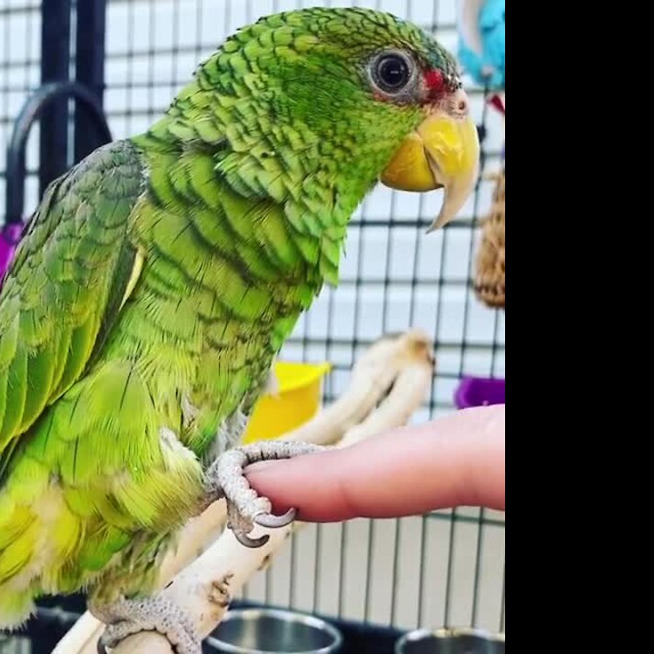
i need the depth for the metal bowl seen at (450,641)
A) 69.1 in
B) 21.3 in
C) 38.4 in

C) 38.4 in

